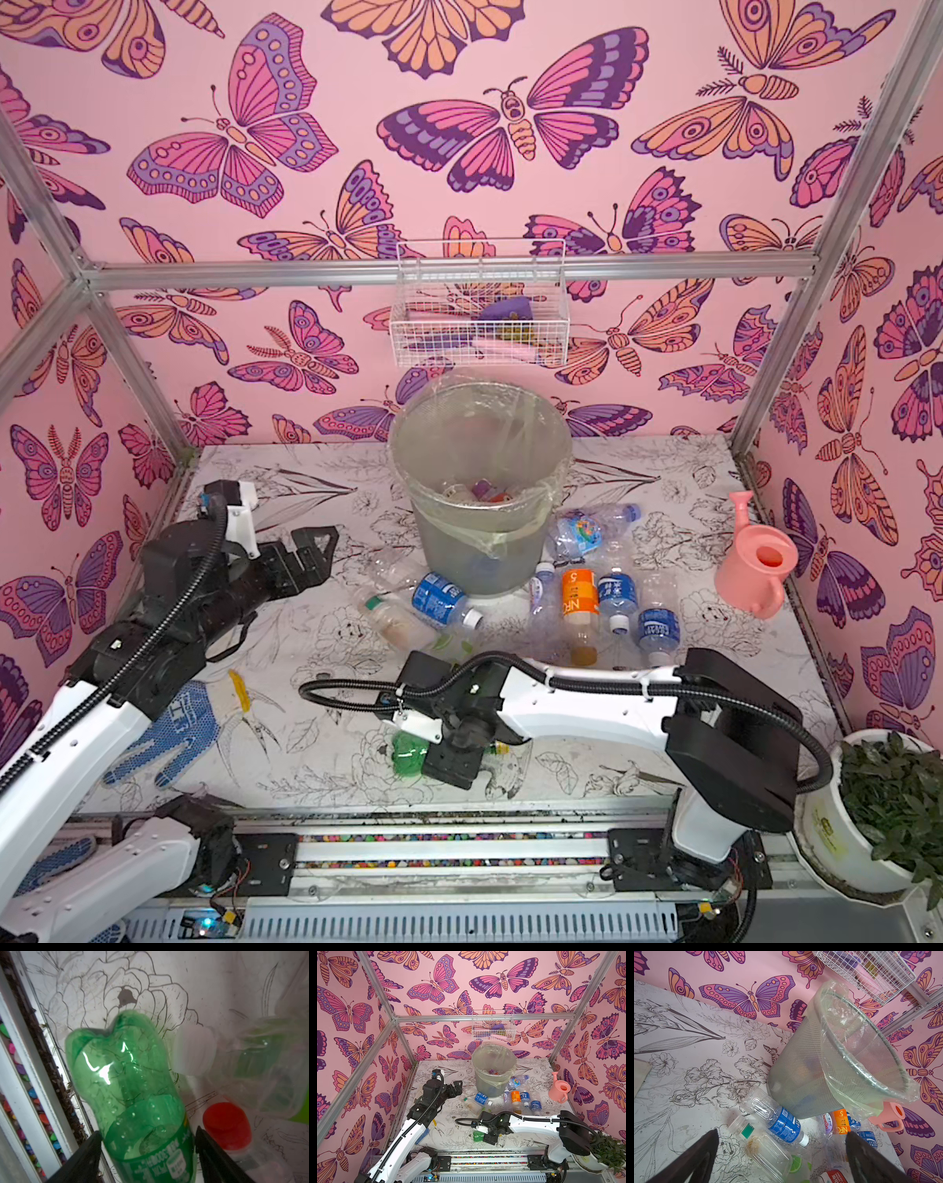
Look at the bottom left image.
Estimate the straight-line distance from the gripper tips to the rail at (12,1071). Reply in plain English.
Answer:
My estimate: 5.4 in.
